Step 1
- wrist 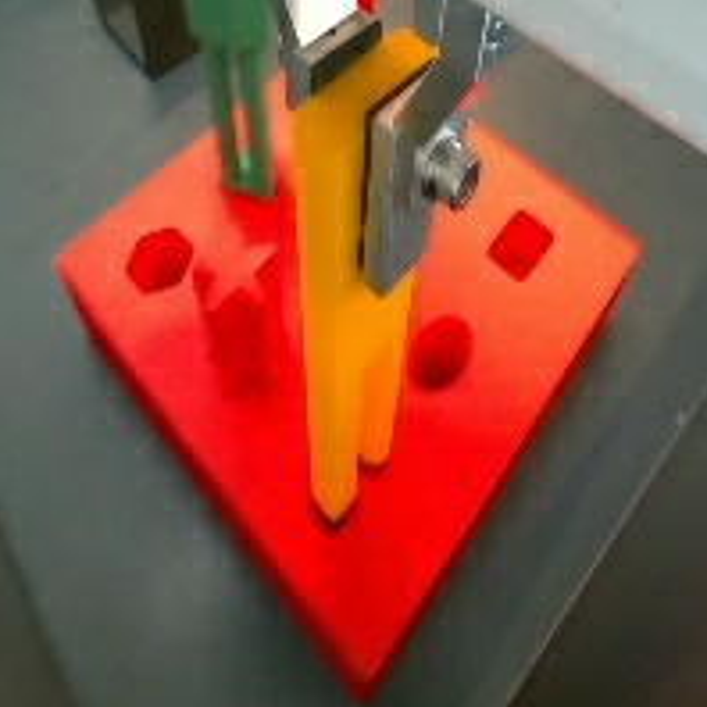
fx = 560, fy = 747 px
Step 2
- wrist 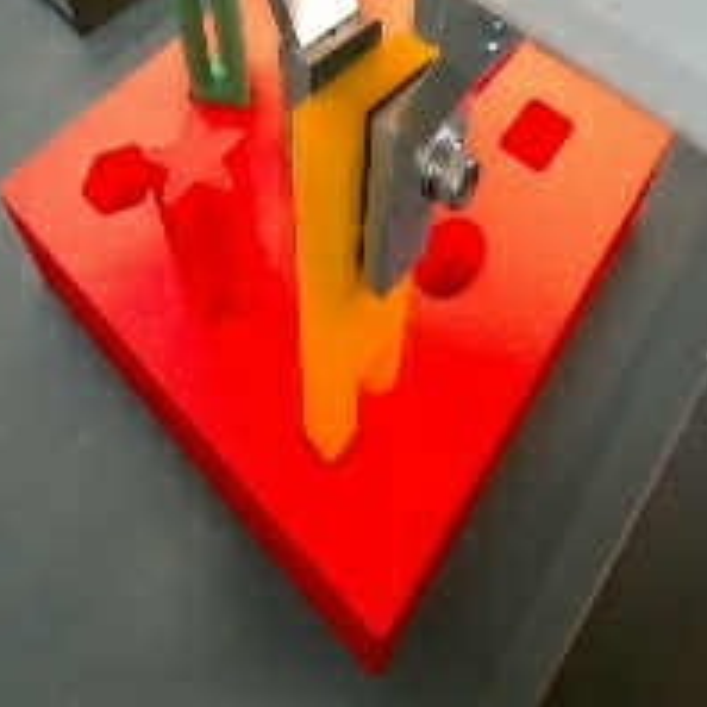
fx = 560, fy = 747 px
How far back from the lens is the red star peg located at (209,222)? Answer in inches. around 7.5 inches
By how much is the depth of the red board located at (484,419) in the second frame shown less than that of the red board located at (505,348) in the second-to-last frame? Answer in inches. 3.1 inches
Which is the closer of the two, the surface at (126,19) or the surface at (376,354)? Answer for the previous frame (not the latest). the surface at (376,354)
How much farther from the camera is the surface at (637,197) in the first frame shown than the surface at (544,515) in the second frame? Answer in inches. 6.4 inches
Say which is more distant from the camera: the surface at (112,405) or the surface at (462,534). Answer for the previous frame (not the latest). the surface at (112,405)
